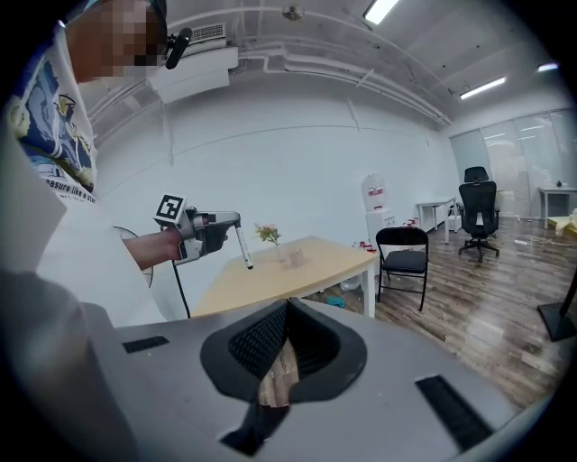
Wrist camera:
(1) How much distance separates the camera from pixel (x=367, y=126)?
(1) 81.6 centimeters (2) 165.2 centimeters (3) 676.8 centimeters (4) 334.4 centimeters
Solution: 2
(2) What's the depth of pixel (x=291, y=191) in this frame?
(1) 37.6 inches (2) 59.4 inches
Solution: 2
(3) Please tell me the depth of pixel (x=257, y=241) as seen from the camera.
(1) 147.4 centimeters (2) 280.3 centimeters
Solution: 1
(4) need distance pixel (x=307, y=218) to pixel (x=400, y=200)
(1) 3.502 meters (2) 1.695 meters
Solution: 2
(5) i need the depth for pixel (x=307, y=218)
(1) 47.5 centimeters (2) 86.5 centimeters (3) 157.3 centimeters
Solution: 3
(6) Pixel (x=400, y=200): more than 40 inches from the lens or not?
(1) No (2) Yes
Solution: 2
